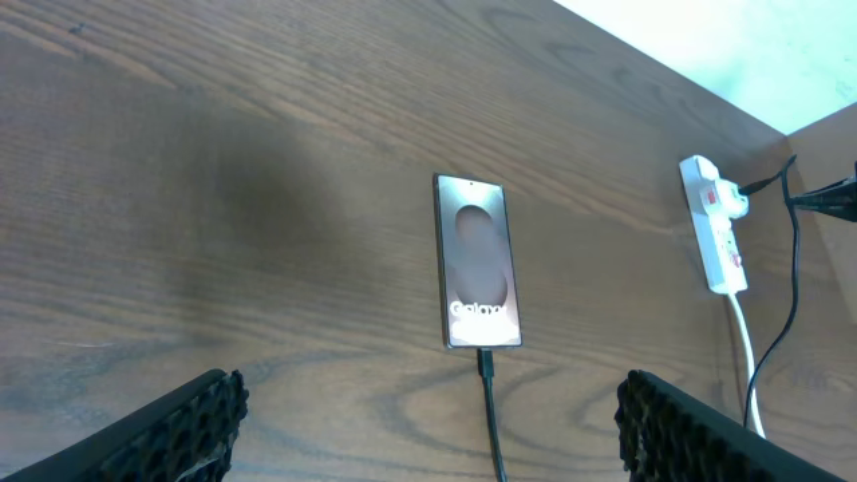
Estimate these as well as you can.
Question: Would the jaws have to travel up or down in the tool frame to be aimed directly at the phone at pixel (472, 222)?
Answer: down

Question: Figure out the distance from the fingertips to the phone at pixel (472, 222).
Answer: 12.7 inches

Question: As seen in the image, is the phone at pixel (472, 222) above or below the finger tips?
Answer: above

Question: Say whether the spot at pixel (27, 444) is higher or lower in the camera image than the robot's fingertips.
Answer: lower

